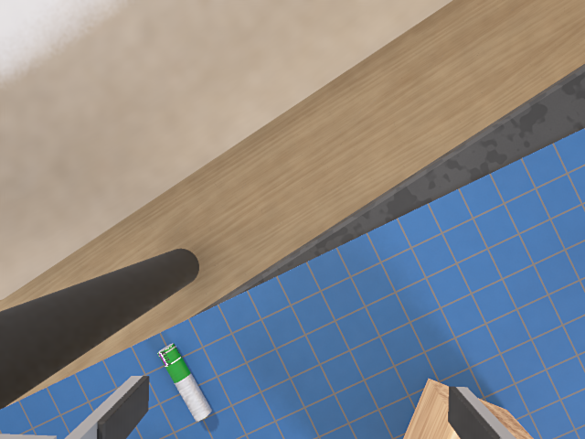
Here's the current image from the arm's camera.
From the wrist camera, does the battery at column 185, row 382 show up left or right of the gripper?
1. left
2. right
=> 1.
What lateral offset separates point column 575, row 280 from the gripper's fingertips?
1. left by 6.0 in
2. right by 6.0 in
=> 2.
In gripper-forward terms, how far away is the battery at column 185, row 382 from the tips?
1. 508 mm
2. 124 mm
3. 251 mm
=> 2.
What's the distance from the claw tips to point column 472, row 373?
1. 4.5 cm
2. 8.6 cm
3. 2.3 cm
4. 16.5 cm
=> 4.
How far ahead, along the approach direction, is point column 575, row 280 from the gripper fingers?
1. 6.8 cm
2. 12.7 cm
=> 2.
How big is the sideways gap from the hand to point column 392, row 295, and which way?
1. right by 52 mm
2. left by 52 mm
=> 1.
